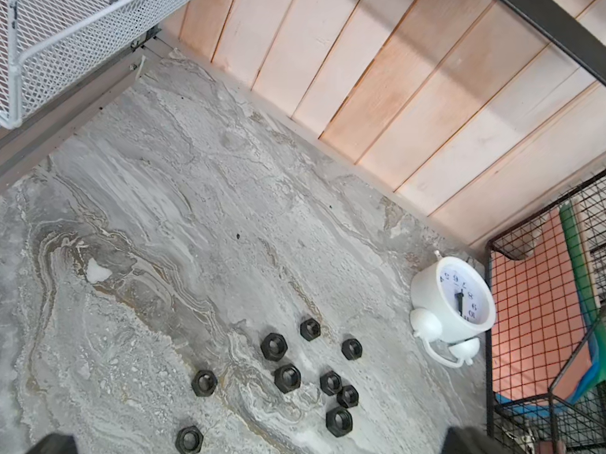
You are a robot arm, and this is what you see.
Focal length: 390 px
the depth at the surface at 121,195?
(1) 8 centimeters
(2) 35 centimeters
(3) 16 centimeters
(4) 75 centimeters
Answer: 2
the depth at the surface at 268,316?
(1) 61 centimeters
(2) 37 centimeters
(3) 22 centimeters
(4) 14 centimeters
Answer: 2
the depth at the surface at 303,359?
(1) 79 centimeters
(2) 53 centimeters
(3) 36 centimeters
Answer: 3
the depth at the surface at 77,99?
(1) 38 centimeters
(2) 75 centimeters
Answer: 1
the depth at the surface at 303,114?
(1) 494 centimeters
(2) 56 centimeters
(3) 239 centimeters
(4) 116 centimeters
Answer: 2
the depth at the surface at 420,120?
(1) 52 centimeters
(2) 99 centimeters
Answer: 1
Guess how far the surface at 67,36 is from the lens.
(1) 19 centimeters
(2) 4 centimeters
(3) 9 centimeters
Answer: 1
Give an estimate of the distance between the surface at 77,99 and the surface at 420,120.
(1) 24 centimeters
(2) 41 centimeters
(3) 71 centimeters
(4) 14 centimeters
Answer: 2
